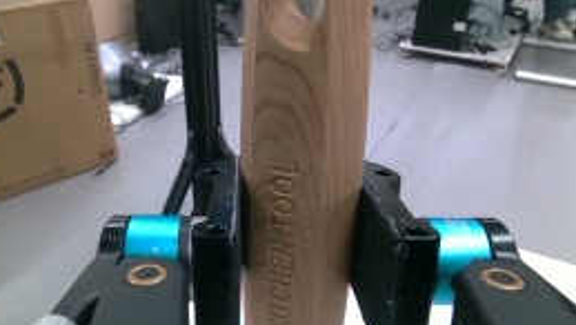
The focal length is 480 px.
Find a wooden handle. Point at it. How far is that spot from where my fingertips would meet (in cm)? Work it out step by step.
Where the fingertips would meet: pixel (288, 207), depth ≈ 11.4 cm
Wooden handle: pixel (308, 54), depth ≈ 8.3 cm
Ahead = object depth - fingertip depth = 8.3 - 11.4 = -3.1 cm
Right of the fingertips ≈ 0.1 cm
Down from the fingertips ≈ -2.8 cm
Total distance = √(ahead² + right² + down²) = √((-3.1)² + 0.1² + (-2.8)²) = 4.2 cm
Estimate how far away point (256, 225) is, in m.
0.096
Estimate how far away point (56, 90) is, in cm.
173.6
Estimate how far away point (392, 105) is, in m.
2.489
